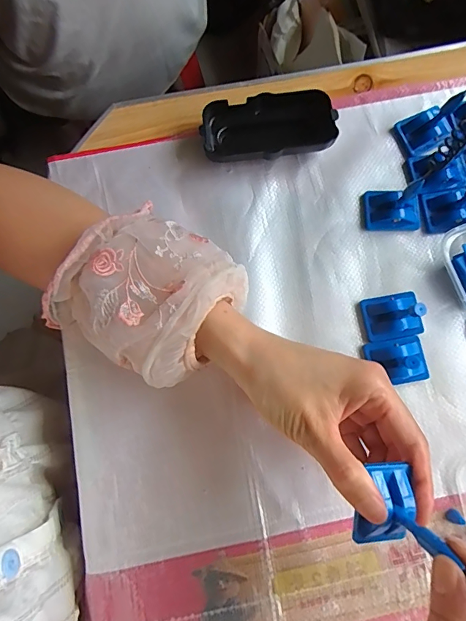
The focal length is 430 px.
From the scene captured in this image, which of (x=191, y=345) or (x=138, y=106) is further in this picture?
(x=138, y=106)

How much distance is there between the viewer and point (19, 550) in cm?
30.1

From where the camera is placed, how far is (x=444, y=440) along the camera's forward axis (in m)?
0.336

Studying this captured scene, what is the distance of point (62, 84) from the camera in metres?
0.660

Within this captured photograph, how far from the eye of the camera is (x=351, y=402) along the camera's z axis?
0.867 feet

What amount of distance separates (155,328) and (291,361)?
8.6 centimetres

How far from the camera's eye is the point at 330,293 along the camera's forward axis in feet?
1.152

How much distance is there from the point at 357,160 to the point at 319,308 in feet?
0.449

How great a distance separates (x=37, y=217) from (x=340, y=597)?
0.344 metres

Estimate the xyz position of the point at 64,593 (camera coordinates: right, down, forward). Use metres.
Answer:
(-0.122, 0.203, 0.330)

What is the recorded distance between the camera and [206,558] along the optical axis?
1.065 ft

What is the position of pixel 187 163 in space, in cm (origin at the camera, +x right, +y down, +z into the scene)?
(-4.0, -13.0, 36.7)

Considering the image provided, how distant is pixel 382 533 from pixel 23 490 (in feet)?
0.846

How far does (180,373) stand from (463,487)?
227mm

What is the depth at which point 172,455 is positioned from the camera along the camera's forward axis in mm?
329

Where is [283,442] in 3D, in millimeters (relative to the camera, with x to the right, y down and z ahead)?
(38, 98, 333)

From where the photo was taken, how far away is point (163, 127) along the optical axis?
1.220 ft

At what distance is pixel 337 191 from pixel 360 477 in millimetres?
229

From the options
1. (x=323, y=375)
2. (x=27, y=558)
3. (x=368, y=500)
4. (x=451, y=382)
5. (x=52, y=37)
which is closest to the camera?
(x=368, y=500)

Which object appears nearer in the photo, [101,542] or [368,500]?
[368,500]

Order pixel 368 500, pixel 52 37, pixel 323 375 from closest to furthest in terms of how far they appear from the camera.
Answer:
1. pixel 368 500
2. pixel 323 375
3. pixel 52 37

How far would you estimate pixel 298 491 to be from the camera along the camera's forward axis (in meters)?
0.330

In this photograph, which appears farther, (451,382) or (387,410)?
(451,382)
